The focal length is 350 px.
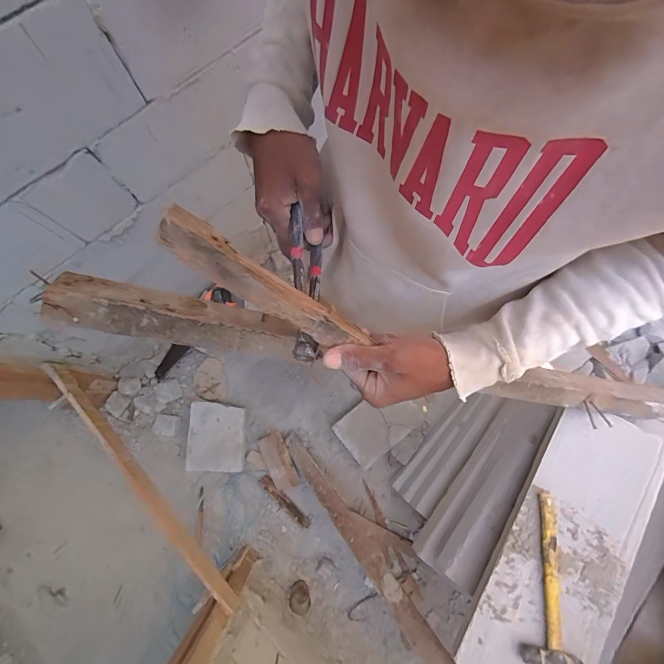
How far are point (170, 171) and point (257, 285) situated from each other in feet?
2.278

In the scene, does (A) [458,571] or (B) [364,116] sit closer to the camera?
(B) [364,116]

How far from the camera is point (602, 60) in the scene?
0.142 metres

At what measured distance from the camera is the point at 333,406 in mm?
1408

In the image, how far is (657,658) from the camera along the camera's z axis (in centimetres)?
70.0

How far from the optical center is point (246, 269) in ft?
0.946

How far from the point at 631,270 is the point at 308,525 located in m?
1.276

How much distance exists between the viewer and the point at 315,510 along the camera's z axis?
4.214 feet

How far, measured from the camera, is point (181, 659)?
72.9 centimetres

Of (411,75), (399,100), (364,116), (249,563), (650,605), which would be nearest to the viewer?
(411,75)

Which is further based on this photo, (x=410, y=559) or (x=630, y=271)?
(x=410, y=559)

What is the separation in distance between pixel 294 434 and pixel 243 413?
0.685ft

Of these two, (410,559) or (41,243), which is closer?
(41,243)

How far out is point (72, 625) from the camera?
123.1 centimetres

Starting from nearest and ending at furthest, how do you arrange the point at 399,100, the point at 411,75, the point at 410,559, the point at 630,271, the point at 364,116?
1. the point at 411,75
2. the point at 399,100
3. the point at 364,116
4. the point at 630,271
5. the point at 410,559

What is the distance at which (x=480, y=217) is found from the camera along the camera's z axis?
253 millimetres

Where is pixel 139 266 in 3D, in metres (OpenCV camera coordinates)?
(-0.563, -0.192, 1.017)

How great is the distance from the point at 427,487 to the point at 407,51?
1.195 m

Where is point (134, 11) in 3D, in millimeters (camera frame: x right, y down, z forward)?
(-317, -515, 558)

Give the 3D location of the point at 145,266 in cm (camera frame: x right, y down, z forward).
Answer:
(-55.9, -19.6, 103.8)

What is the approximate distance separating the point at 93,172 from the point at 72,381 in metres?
0.660

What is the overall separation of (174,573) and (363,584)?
0.718 meters

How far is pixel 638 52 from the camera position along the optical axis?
0.437ft
